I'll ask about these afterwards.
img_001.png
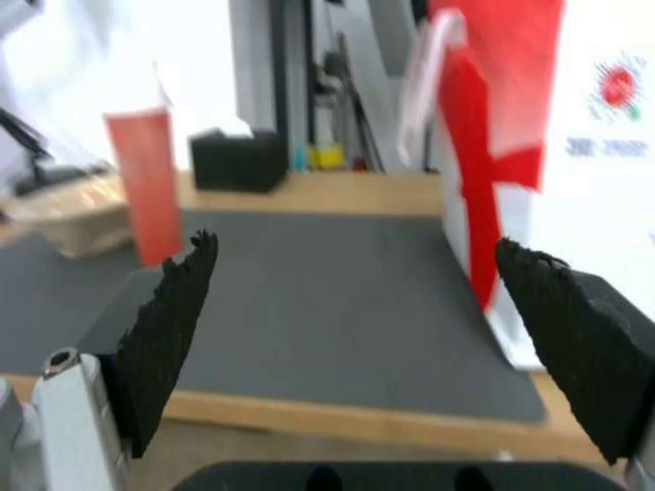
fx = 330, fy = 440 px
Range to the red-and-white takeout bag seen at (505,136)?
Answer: approximately 29.7 centimetres
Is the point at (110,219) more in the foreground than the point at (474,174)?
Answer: no
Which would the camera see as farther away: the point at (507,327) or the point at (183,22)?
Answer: the point at (183,22)
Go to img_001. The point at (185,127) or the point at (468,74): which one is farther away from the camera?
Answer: the point at (185,127)
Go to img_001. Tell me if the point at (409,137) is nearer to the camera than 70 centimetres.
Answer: yes
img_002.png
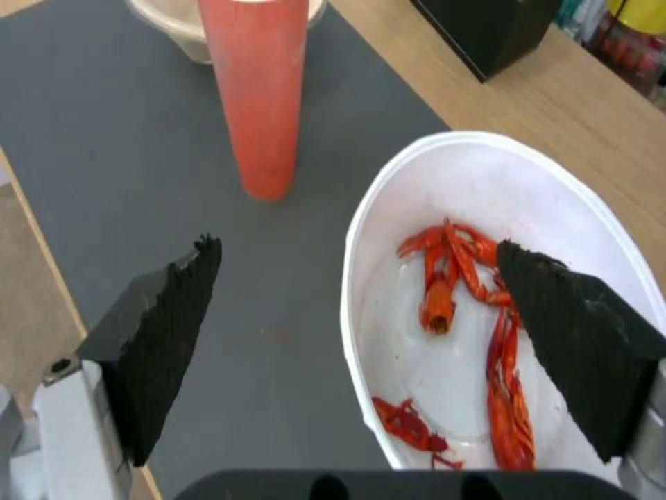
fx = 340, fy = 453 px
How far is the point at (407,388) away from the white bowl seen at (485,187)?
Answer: approximately 15.3 centimetres
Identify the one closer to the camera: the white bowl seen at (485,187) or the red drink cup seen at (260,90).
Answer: the red drink cup
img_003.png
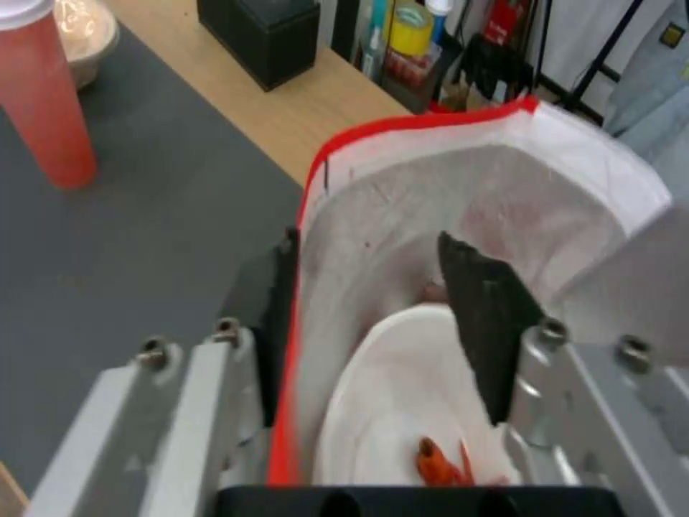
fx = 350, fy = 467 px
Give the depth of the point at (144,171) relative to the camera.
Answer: approximately 49.0 centimetres
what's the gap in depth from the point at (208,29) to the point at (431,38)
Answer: approximately 23.6 centimetres
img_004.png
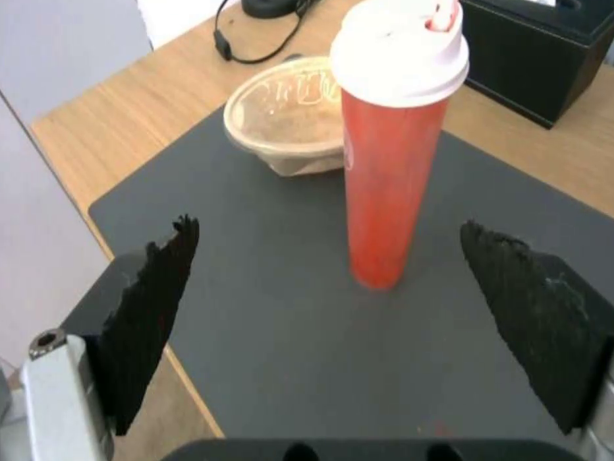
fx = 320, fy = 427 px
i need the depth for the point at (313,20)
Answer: approximately 66.1 centimetres
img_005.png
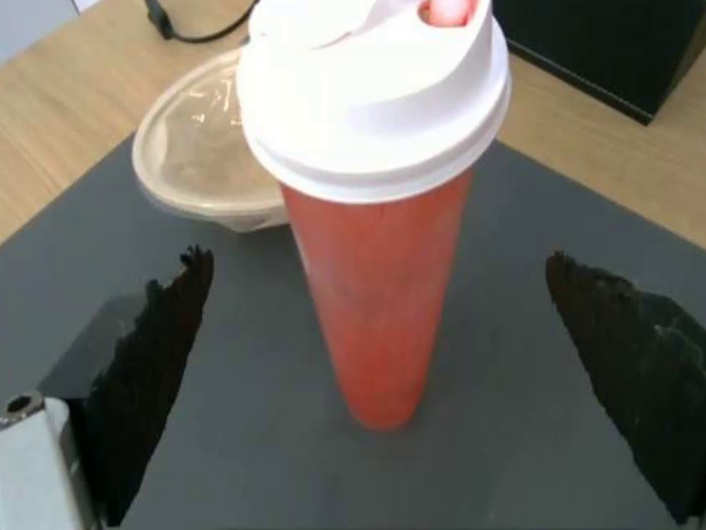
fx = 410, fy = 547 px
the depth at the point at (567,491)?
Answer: approximately 23.2 centimetres
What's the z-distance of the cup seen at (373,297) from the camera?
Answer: approximately 15.0 centimetres
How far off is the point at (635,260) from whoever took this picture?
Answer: approximately 29.9 centimetres
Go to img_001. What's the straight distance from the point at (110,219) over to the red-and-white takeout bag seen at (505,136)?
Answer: approximately 55.0 centimetres
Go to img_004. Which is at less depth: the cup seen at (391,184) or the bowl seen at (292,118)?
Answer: the cup
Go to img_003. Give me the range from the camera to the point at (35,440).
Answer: approximately 33.4 centimetres
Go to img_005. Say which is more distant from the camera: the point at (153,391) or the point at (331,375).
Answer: the point at (331,375)
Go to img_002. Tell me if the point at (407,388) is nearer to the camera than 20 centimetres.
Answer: no
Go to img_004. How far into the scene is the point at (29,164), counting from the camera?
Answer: approximately 88.6 centimetres
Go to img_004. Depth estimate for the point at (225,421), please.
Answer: approximately 27.4 centimetres
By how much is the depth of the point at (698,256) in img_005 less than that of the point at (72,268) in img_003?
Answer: 11.5 centimetres
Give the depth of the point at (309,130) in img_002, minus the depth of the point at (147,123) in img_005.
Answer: 7.2 centimetres
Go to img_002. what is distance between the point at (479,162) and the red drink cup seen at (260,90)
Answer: approximately 18.9 centimetres
